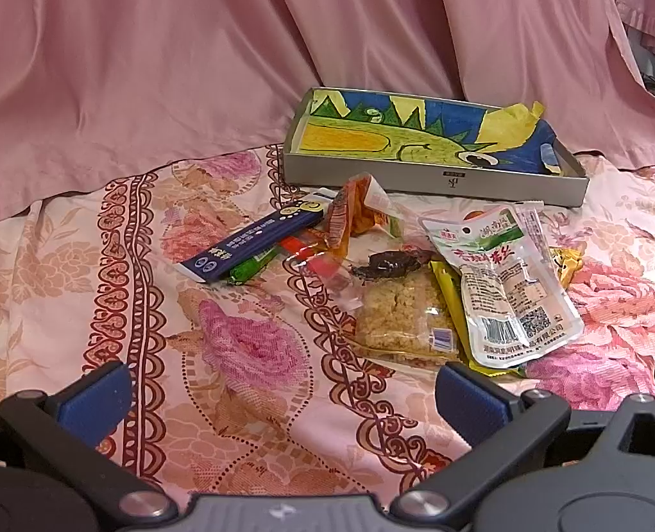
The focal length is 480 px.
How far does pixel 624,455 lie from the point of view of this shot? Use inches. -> 2.6
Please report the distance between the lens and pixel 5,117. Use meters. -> 0.473
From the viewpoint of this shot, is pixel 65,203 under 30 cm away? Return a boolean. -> false
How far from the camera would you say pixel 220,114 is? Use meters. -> 0.628
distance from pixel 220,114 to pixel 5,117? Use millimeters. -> 297
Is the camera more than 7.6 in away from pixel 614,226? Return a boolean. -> true
